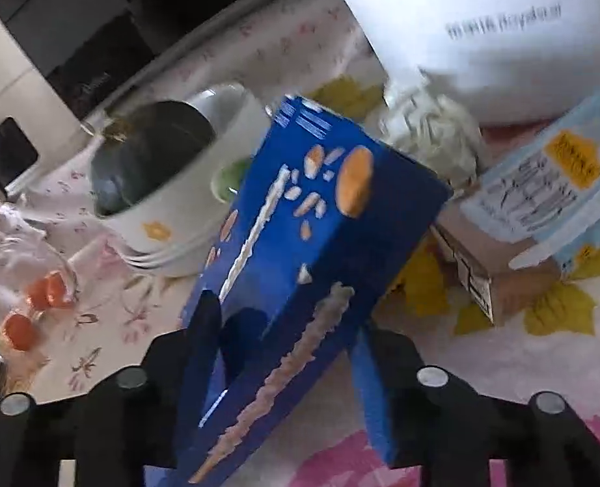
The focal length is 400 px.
What's the z-distance of pixel column 519, row 94 from the camera? (in m)
Answer:
0.187 m
how far away is pixel column 19, row 343 from the camera in this shot
(in m)
Answer:
0.364 m
Verify: pixel column 2, row 391 has smaller depth from the camera than pixel column 197, row 456.
Answer:
nope
I want to know how far pixel column 43, row 327 is from the camera. (in m)
Answer:
0.381 m
Distance, pixel column 19, row 343 to pixel column 499, row 270? (in m)
Answer:
0.464 m
Would pixel column 548, row 412 be more than 0.03 m from the camera in this shot?
Answer:
yep
Tell me the distance from the camera to pixel column 499, row 270. (in m)
Answer:
0.133 m
